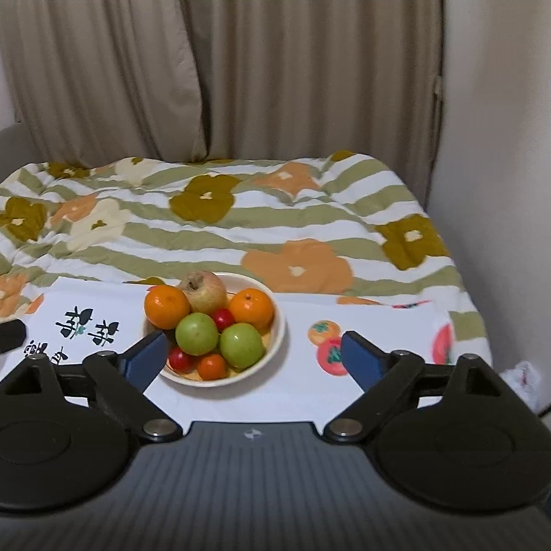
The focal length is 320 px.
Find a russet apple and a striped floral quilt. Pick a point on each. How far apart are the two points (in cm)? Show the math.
Russet apple: at (204, 289), depth ~ 42.7 cm
Striped floral quilt: at (229, 221), depth ~ 97.8 cm
Gap in the image plane ~ 16.5 cm
Depth gap = 97.8 - 42.7 = 55.1 cm
Distance = sqrt(gap in the image plane**2 + depth gap**2) = sqrt(16.5**2 + 55.1**2) = 57.5 cm
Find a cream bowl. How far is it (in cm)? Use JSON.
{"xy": [278, 334], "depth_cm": 40.0}
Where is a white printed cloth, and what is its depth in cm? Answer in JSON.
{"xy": [310, 386], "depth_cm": 37.2}
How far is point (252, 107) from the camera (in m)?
1.25
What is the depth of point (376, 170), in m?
1.04
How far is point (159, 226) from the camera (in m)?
1.01
